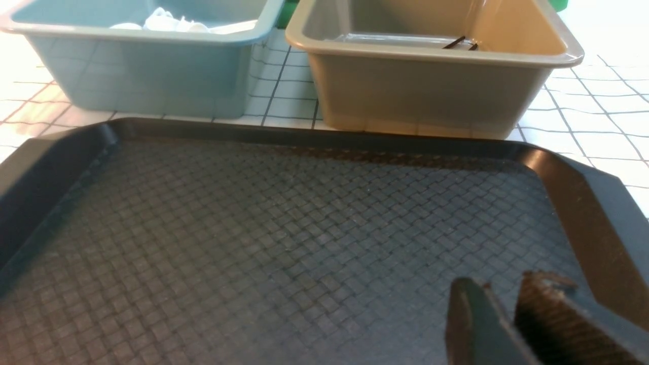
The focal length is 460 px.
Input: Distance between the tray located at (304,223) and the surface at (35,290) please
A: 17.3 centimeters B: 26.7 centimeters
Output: A
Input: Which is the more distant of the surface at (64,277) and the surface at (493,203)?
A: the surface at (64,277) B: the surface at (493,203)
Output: B
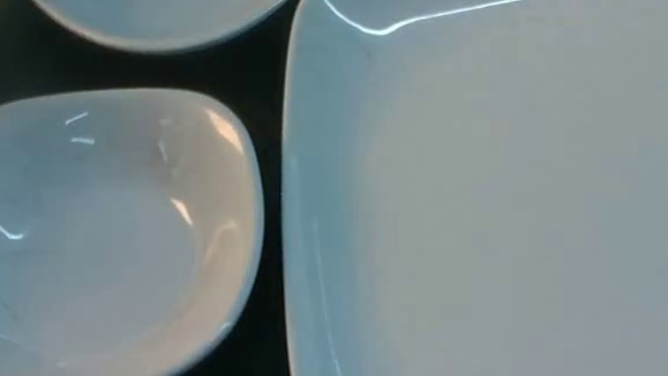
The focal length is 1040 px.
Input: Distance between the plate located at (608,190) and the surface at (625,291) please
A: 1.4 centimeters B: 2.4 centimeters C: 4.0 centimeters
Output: C
